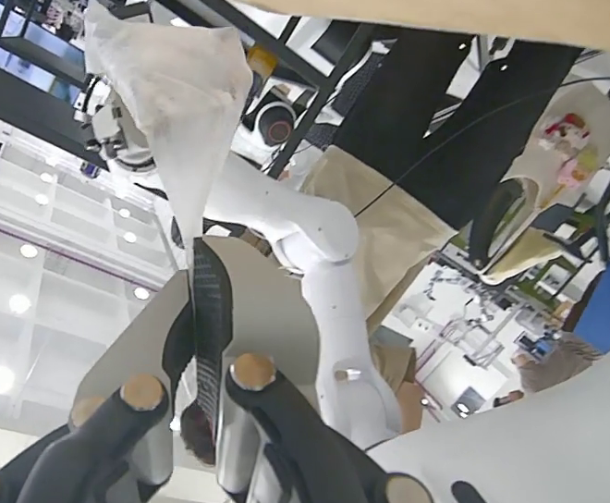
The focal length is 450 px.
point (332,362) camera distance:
23 inches.
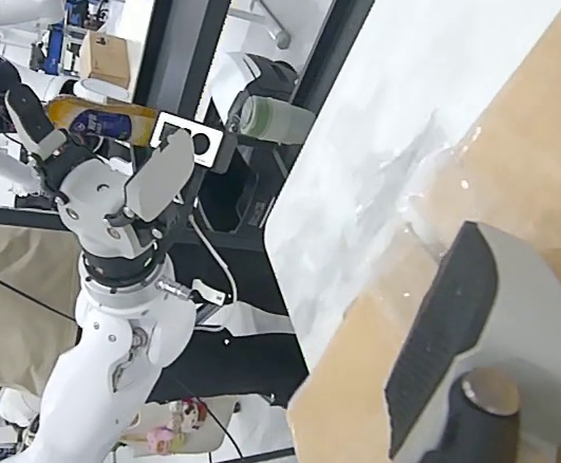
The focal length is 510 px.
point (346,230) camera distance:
20 inches.
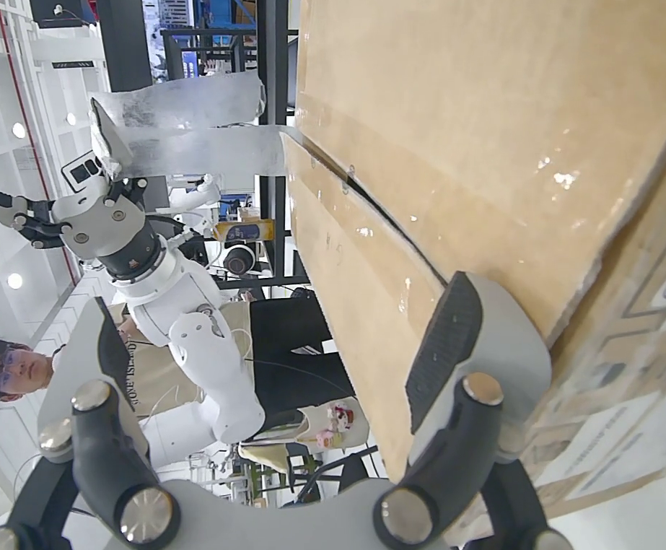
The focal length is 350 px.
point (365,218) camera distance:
8 inches.
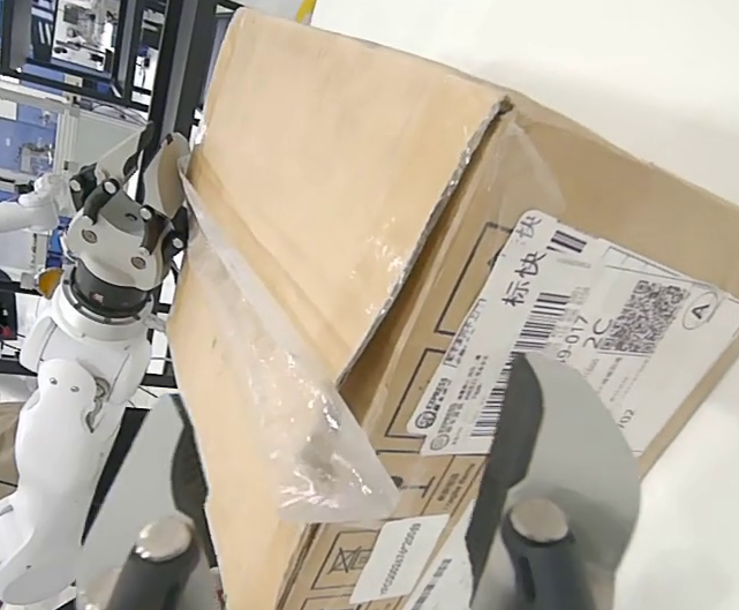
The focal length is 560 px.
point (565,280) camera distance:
6 inches.
